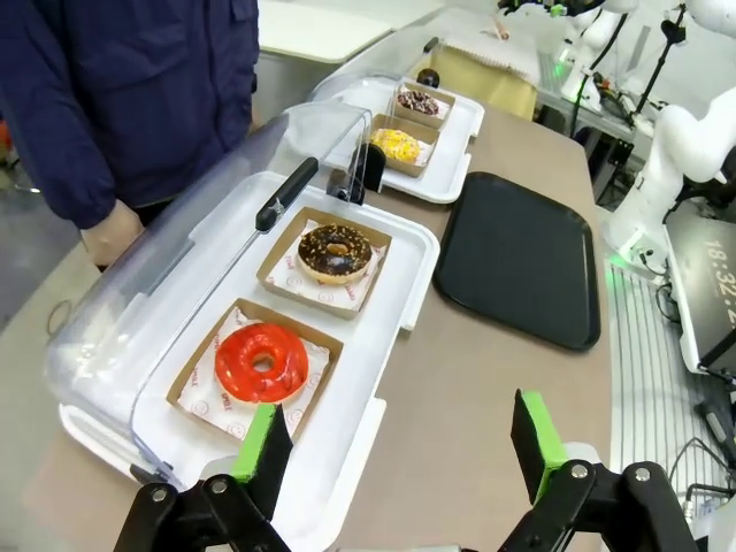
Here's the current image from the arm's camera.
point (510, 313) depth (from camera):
547 mm
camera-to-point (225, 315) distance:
430 mm
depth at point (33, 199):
1486 mm
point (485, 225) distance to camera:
661 mm
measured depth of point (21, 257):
1283 mm
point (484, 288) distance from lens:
569 mm
